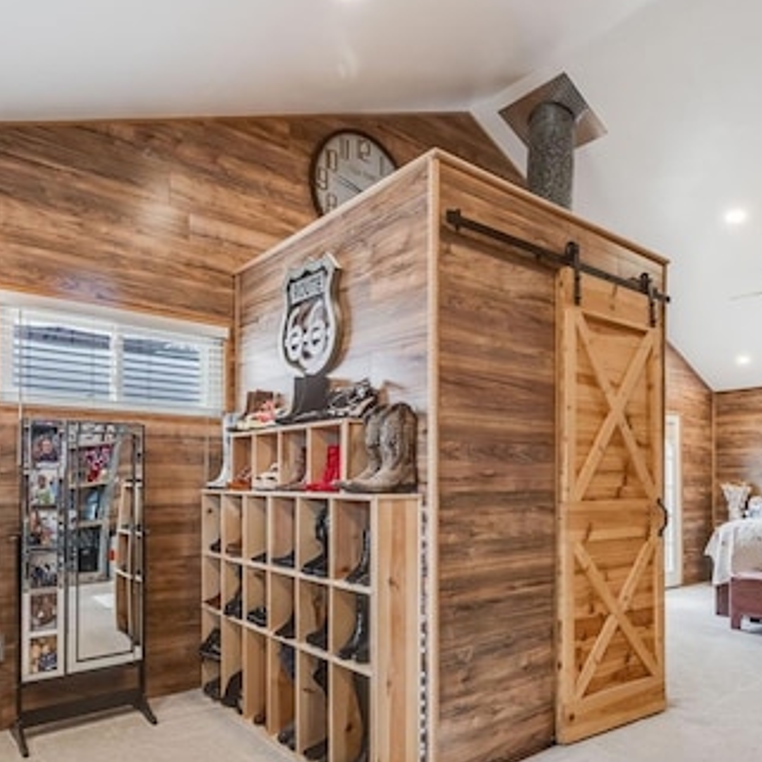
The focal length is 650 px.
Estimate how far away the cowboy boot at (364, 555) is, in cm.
262.6
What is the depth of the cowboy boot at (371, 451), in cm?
267.2
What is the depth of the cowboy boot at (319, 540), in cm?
293.6
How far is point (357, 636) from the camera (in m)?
2.605
